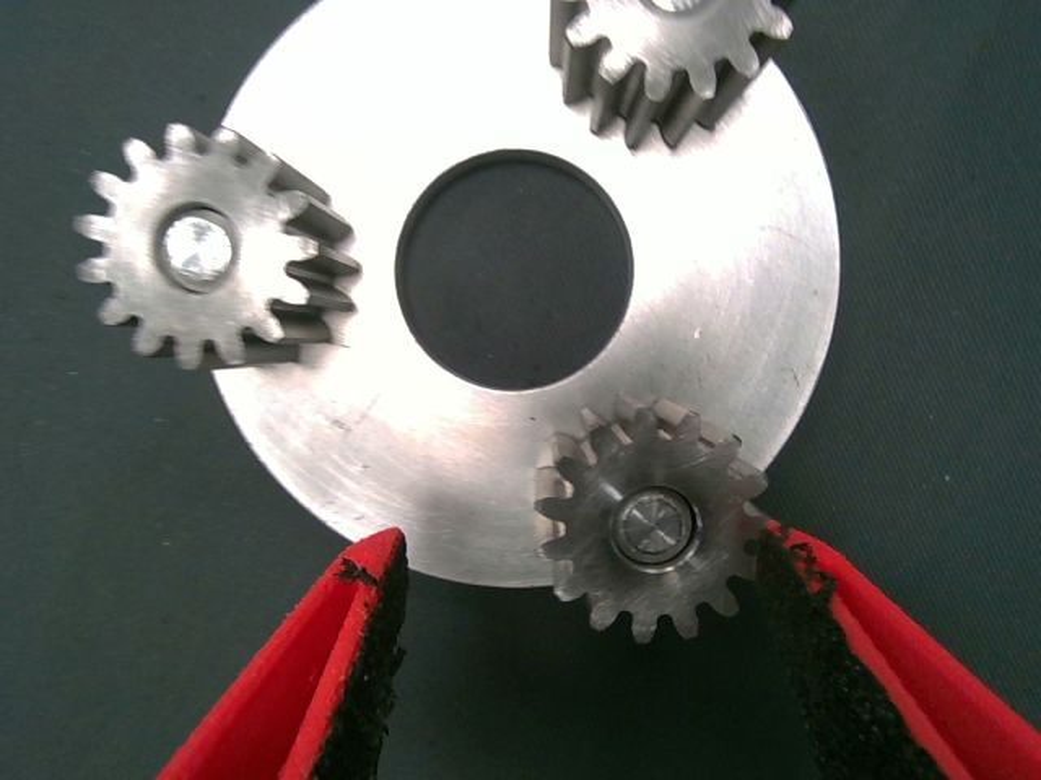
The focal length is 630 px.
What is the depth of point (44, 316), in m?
0.138
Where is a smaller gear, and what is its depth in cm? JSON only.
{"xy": [651, 519], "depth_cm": 9.8}
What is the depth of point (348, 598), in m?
0.077
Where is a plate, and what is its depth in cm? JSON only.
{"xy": [488, 98], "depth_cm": 12.6}
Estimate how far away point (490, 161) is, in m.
0.132
